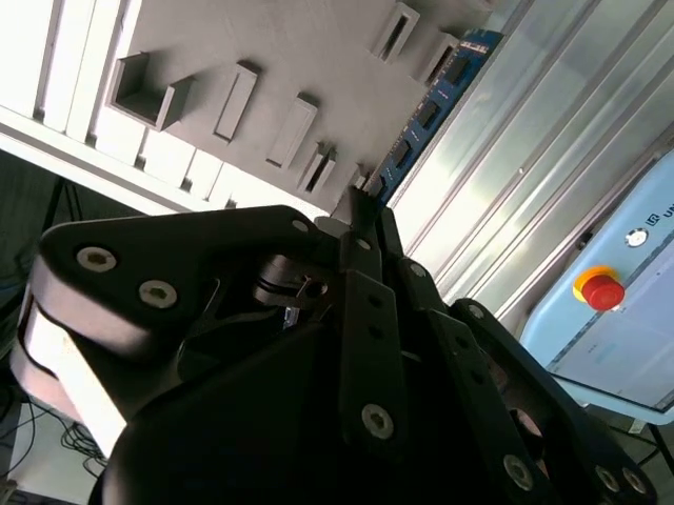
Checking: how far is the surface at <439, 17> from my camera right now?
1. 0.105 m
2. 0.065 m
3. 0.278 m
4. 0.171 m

3.

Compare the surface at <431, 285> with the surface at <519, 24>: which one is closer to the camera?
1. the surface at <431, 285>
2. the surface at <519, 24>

1.

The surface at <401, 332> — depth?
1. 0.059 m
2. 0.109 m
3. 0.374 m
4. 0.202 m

2.

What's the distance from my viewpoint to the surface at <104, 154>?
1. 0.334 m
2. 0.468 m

1.

